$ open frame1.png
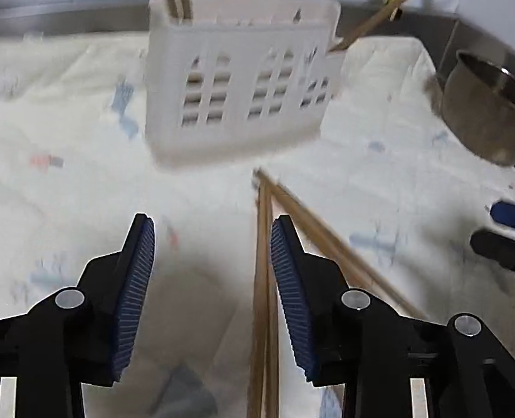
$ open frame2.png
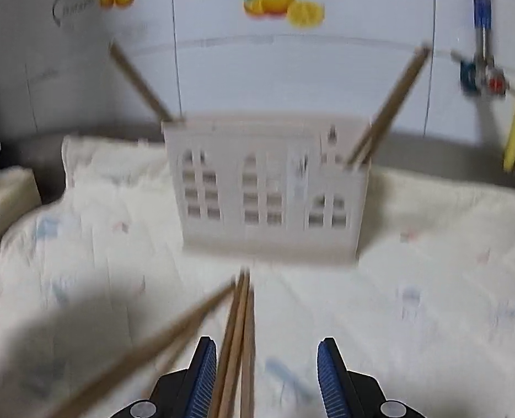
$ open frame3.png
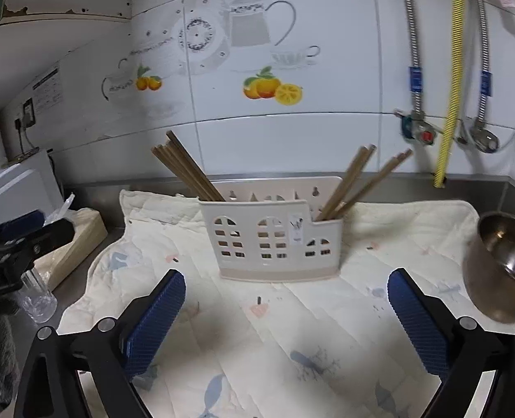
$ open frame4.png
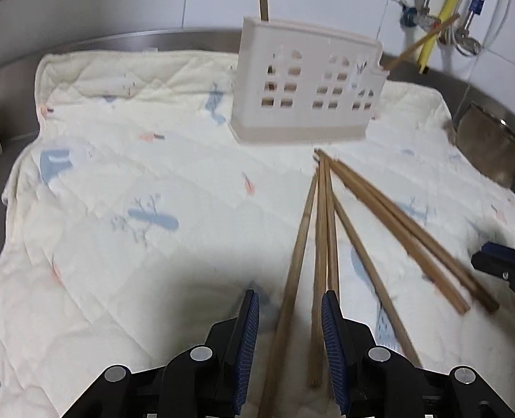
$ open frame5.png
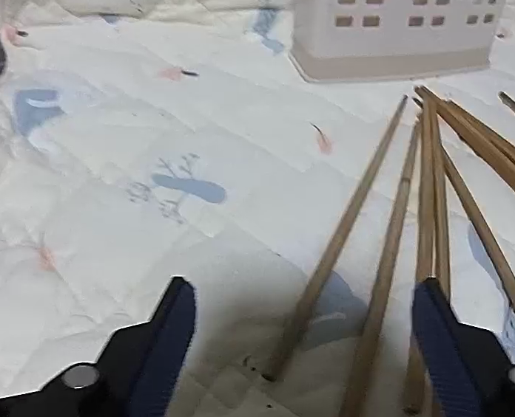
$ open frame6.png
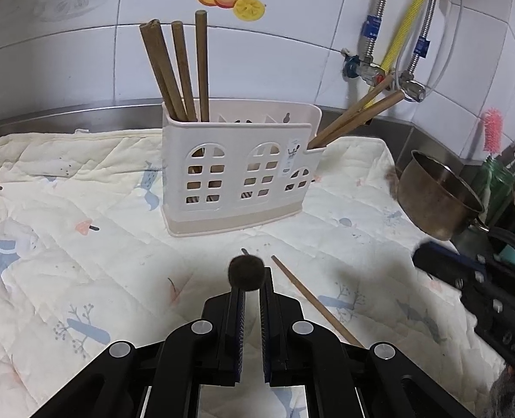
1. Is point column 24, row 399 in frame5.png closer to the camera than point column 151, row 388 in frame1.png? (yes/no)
Yes
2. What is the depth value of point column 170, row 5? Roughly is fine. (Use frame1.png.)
230mm
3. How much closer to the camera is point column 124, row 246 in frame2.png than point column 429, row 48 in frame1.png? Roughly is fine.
208mm
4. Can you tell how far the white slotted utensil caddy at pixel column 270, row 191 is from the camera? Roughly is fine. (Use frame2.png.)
312mm
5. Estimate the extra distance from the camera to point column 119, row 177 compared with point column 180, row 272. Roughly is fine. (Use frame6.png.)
64mm
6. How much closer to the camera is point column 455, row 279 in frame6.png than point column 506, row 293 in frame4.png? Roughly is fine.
83mm
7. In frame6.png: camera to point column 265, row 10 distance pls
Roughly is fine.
300mm
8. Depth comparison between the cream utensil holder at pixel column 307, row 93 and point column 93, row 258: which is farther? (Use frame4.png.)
The cream utensil holder at pixel column 307, row 93
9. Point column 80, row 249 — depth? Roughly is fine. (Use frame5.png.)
237mm
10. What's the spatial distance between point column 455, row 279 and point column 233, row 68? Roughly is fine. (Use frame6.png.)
369mm
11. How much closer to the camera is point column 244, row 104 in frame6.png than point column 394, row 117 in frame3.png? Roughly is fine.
72mm
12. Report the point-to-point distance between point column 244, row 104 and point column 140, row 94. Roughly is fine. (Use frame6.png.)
155mm
